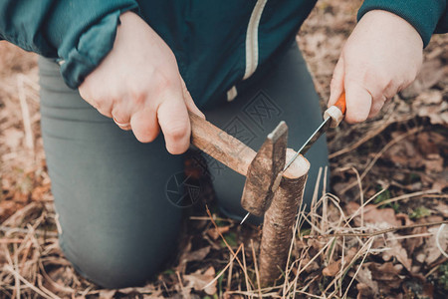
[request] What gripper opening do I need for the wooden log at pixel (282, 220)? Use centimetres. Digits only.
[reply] 3.7
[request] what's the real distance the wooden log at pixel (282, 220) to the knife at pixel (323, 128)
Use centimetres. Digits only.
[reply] 12.2
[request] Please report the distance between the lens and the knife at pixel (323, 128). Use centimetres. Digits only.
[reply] 49.9
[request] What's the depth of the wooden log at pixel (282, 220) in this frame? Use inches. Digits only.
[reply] 19.5
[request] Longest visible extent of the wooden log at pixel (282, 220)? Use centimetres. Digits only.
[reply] 16.5
